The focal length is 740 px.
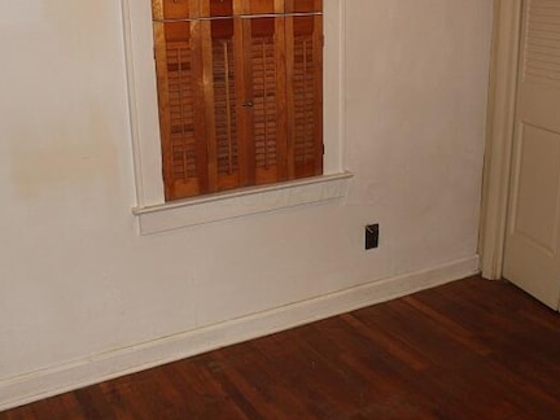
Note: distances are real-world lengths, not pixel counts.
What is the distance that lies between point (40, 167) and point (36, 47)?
39 centimetres

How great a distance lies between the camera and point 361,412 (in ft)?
8.31

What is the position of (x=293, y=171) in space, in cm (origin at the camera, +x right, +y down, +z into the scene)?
(5, -15, 292)

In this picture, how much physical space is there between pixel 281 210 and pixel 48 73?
104cm

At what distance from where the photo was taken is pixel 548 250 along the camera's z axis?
318 centimetres

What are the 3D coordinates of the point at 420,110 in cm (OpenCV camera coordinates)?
(61, -43, 316)

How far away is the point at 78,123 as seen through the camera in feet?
8.09

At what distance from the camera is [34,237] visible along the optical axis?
2499mm

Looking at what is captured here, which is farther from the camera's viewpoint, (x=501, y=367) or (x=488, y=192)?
(x=488, y=192)

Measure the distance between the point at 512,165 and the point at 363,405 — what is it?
54.4 inches

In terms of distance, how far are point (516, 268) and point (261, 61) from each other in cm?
158

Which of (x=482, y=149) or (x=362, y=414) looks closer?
(x=362, y=414)

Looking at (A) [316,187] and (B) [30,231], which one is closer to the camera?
(B) [30,231]

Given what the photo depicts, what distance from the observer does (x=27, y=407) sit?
2.60 m

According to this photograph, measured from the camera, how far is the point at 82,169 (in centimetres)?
252

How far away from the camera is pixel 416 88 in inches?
123

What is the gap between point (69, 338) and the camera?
2.66 metres

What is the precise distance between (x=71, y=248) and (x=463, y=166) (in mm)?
1785

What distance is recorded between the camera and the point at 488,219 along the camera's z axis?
3.45 meters

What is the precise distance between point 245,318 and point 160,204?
634 mm

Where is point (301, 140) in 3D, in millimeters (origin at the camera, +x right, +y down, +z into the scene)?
(85, -273, 2897)
